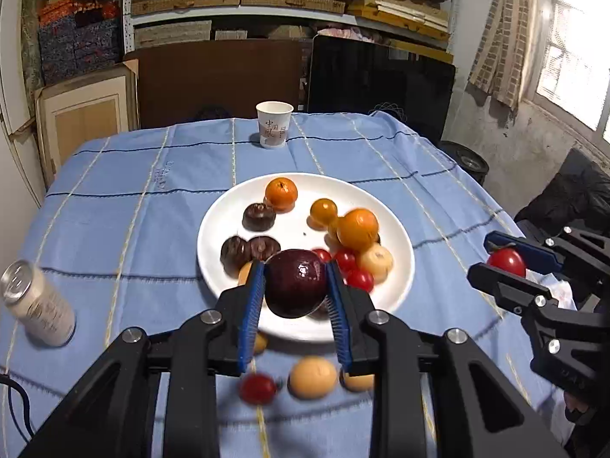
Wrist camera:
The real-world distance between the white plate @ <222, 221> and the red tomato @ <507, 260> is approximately 296 millimetres.
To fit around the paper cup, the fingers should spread 59 millimetres.
